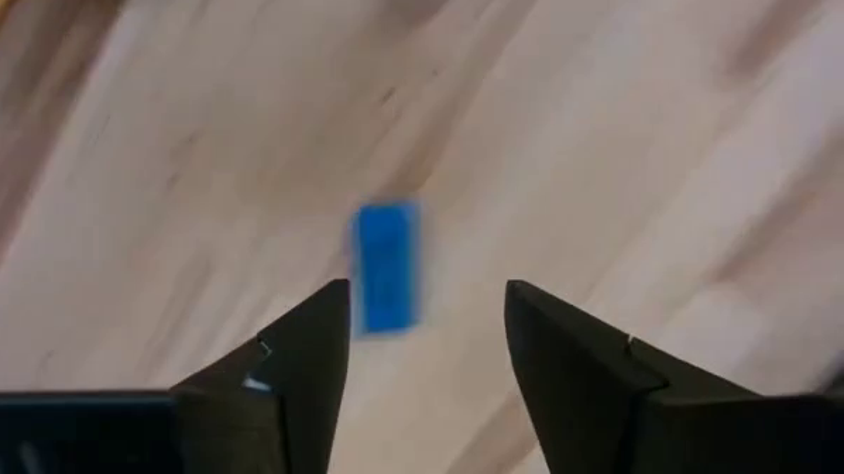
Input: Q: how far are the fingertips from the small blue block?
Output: 2.1 inches
